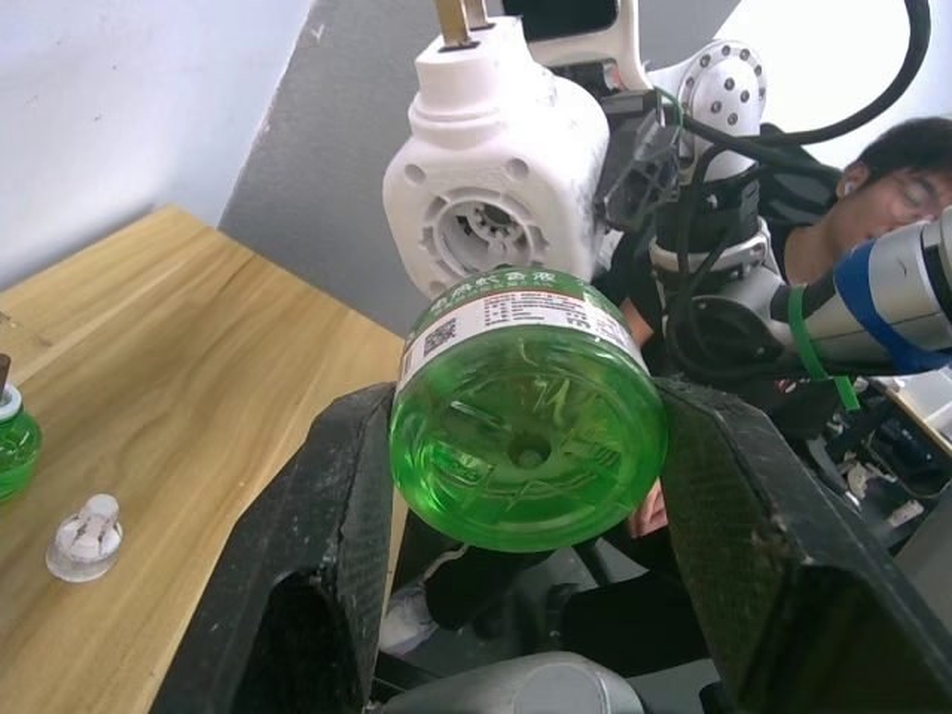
What's the minimum gripper opening that fits around the translucent green bottle located at 530,430?
A) 89 millimeters
B) 29 millimeters
C) 42 millimeters
D) 61 millimeters
Answer: C) 42 millimeters
How far is the green liquid bottle located at 24,461 from me, looking through this camera?
A) 268 millimeters
B) 470 millimeters
Answer: A) 268 millimeters
